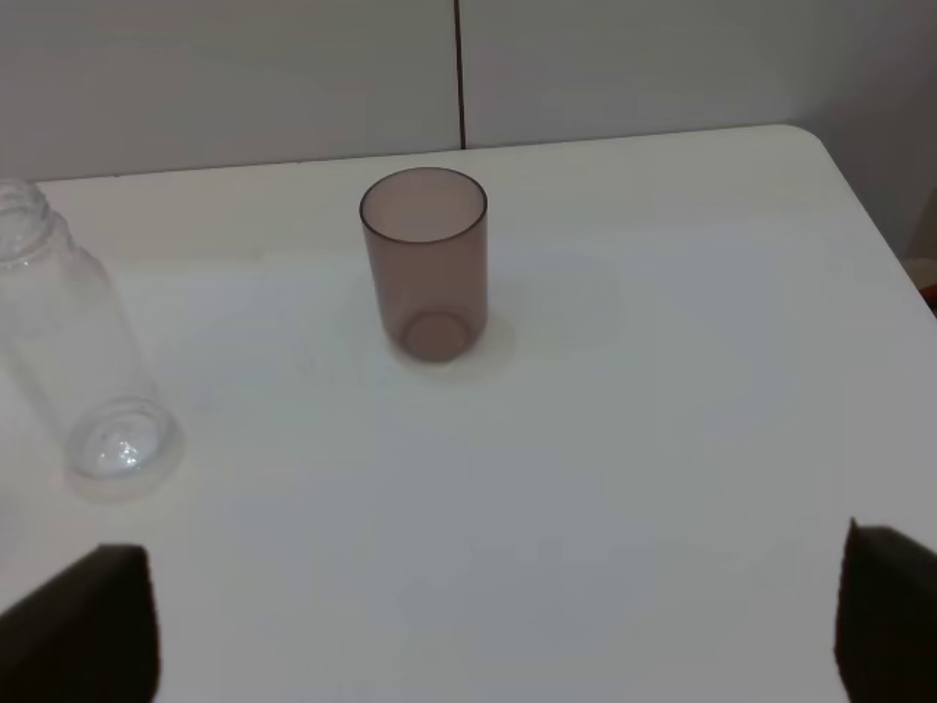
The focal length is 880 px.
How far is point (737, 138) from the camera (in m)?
0.68
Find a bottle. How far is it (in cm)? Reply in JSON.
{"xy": [72, 359], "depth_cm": 40.9}
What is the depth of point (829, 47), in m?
0.65
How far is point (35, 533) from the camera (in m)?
0.45
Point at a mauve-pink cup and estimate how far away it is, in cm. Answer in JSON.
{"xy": [426, 264], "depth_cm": 45.8}
